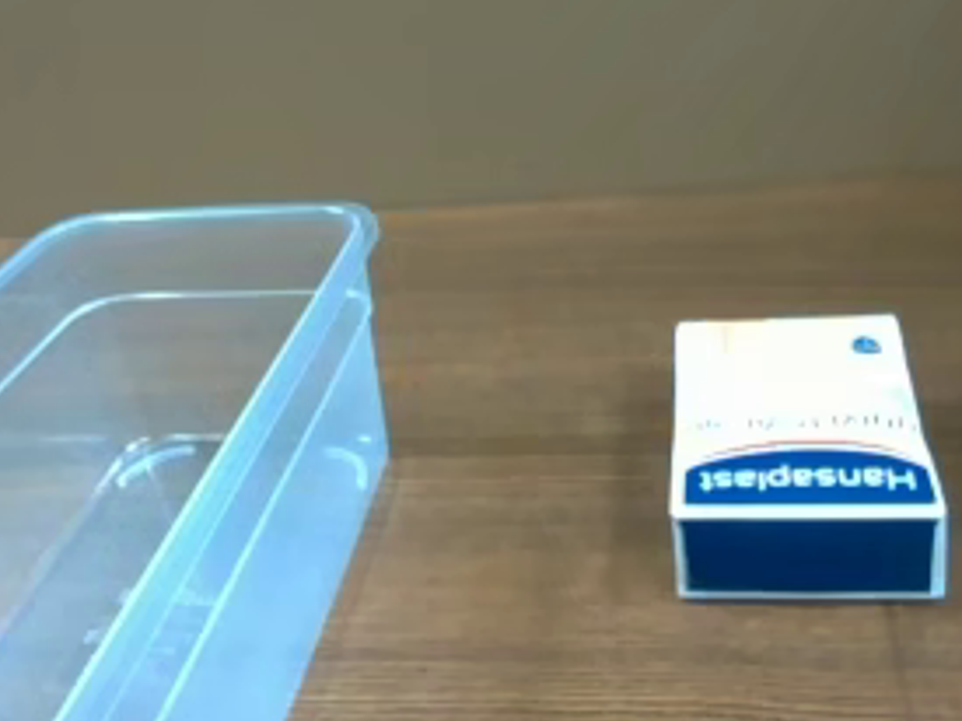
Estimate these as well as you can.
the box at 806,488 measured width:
76 millimetres
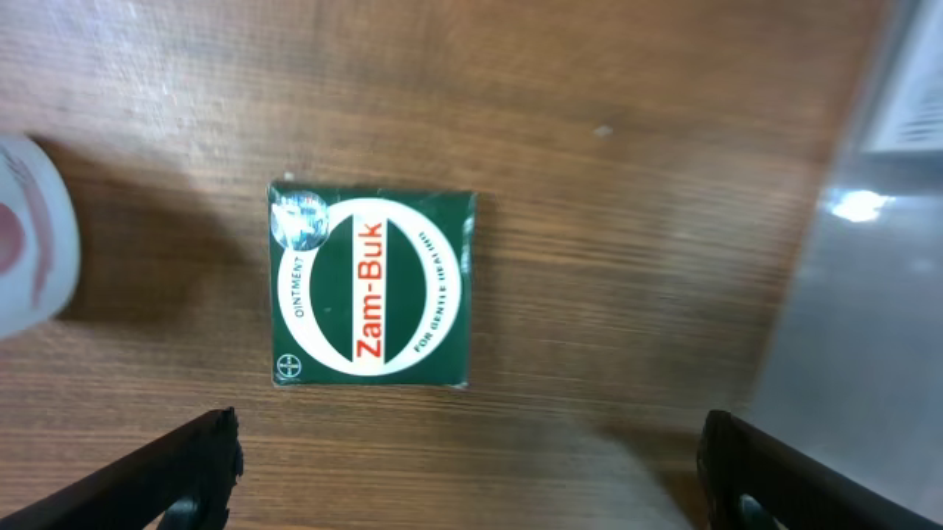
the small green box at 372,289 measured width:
60 millimetres
